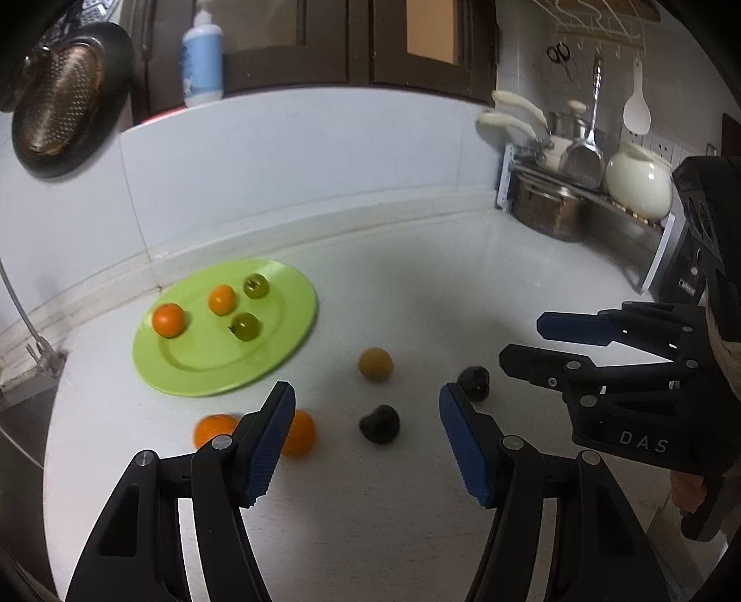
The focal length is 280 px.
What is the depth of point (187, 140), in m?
0.265
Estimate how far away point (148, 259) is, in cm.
32.4
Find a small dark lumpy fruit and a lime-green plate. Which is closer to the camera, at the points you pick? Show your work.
Small dark lumpy fruit: at (379, 427), depth ≈ 17.9 cm
Lime-green plate: at (207, 360), depth ≈ 24.1 cm
Compare the depths: 17.9 < 24.1
Answer: small dark lumpy fruit
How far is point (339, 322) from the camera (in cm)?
29.1
